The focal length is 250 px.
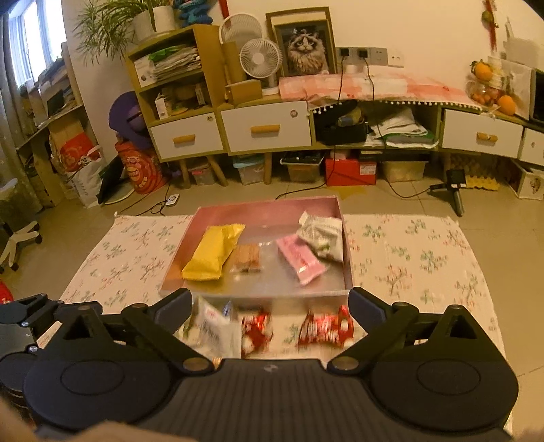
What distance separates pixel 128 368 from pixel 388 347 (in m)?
0.070

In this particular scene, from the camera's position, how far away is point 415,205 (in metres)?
0.912

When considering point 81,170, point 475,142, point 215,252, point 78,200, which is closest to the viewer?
point 215,252

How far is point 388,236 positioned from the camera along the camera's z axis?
382 mm

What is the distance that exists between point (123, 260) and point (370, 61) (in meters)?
1.229

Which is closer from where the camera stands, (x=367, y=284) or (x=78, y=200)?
(x=367, y=284)

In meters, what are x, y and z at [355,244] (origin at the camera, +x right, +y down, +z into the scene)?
(0.134, 0.021, 0.382)

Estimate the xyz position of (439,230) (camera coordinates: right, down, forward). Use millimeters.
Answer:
(293, -3, 369)

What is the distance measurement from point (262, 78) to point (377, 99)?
52.1 cm

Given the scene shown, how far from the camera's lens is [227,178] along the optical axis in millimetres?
1280

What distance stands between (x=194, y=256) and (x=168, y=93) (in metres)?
1.037

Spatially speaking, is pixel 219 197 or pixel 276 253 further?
pixel 219 197

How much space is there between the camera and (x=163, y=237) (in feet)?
1.585

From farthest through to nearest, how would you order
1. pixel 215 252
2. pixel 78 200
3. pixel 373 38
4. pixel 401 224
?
pixel 78 200 > pixel 373 38 > pixel 401 224 > pixel 215 252

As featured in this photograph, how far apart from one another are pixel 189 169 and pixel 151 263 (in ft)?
2.980

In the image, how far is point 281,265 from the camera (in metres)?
0.375

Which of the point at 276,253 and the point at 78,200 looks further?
the point at 78,200

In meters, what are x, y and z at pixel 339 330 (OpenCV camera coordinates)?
(0.075, 0.107, 0.251)

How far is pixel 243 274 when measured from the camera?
371 millimetres

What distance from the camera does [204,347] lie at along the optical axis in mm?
271

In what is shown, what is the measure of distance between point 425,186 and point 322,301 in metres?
0.991

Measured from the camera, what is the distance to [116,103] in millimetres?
1020

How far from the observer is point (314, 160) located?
3.431ft
